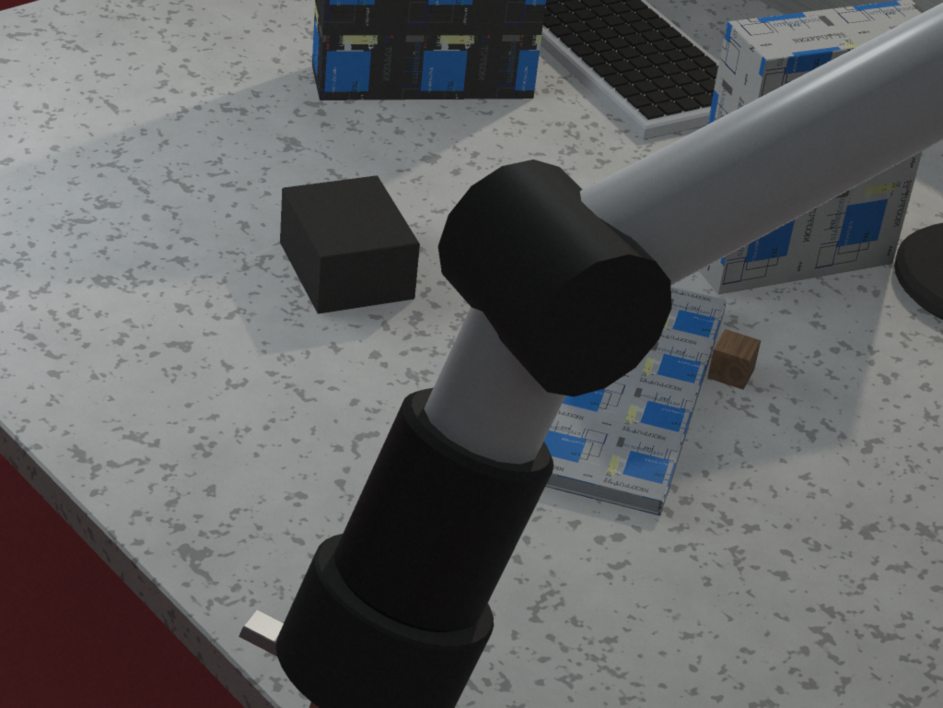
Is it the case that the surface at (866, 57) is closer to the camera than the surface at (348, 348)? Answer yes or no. Yes.
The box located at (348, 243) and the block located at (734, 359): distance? 1.0 feet.
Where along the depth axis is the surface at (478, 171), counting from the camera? 5.5 feet.
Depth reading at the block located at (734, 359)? 4.8 feet.
